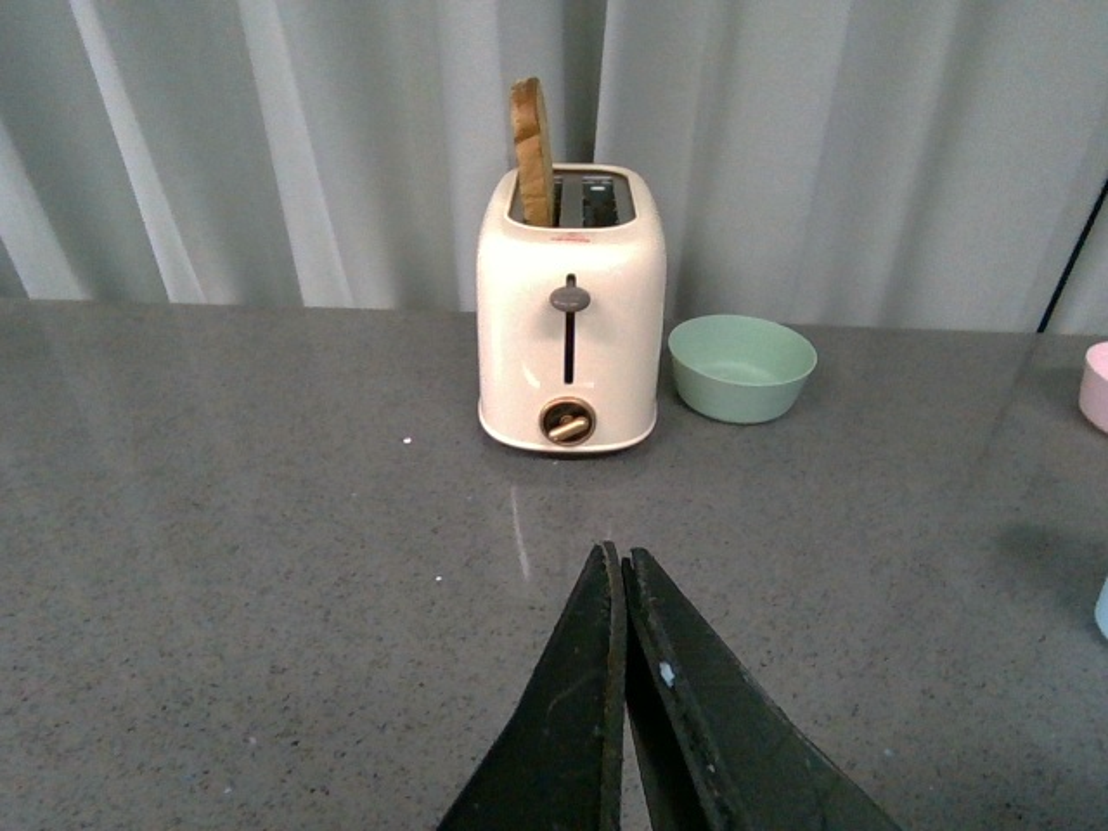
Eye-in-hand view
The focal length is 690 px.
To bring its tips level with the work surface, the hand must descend 233 millimetres.
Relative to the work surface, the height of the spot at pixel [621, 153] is 173 millimetres.
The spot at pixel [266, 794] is 0 millimetres above the work surface.
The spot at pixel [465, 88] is 224 millimetres above the work surface.
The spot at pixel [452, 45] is 257 millimetres above the work surface.
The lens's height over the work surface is 306 millimetres.
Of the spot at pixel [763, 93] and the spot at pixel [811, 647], the spot at pixel [811, 647] is lower.
